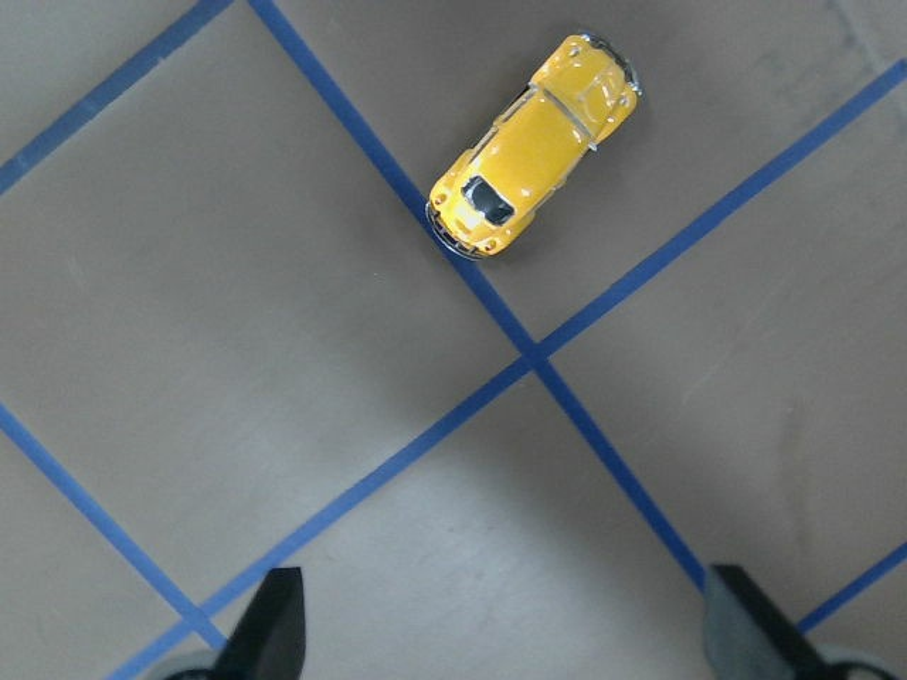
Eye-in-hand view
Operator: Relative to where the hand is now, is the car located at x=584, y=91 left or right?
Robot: Should be right.
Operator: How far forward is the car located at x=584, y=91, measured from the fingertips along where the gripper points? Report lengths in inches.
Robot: I'd say 6.2 inches.
